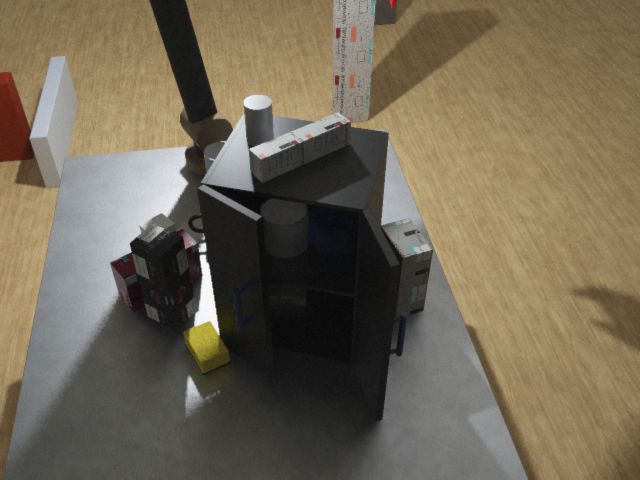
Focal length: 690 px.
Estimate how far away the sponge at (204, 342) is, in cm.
135.1
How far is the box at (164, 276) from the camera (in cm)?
132.5
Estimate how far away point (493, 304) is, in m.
2.21
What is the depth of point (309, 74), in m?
3.30
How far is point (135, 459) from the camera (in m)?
1.15
